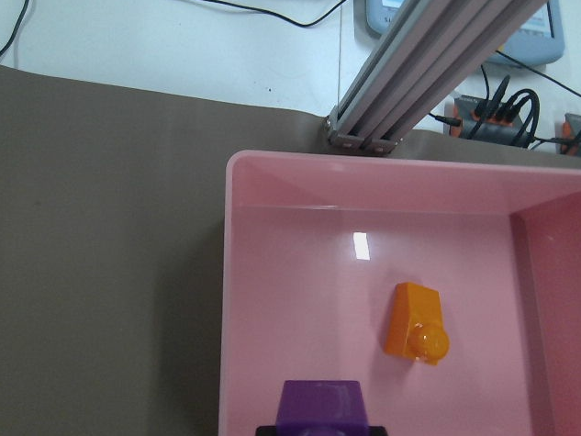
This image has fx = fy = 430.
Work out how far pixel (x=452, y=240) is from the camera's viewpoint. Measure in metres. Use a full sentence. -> The distance between the lens and pixel (x=452, y=240) is 0.419m.
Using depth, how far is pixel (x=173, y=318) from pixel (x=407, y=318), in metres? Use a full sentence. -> Between pixel (x=173, y=318) and pixel (x=407, y=318), the distance is 0.193m.
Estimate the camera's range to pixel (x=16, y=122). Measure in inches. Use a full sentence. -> Looking through the camera, pixel (x=16, y=122) is about 14.4in away.
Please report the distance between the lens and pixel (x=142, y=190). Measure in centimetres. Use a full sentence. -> From where the picture was taken, pixel (x=142, y=190) is about 37.3cm away.
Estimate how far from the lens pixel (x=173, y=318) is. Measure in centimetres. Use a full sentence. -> The distance between the lens and pixel (x=173, y=318) is 35.1cm.
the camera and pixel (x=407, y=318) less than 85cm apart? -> Yep
